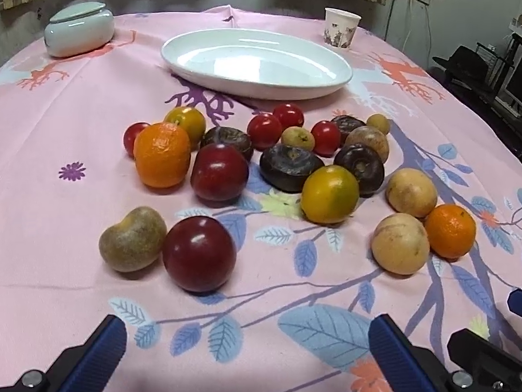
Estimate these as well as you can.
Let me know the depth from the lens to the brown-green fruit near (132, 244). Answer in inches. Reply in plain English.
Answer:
The brown-green fruit near (132, 244) appears at a camera distance of 5.6 inches.
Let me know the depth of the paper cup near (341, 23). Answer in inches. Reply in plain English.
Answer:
The paper cup near (341, 23) appears at a camera distance of 17.1 inches.
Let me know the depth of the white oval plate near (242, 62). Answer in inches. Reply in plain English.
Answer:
The white oval plate near (242, 62) appears at a camera distance of 14.5 inches.
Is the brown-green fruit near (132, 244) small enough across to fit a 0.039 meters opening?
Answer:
Yes.
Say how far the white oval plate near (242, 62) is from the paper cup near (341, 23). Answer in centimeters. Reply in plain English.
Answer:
Measured point to point, the white oval plate near (242, 62) and the paper cup near (341, 23) are 24.6 centimeters apart.
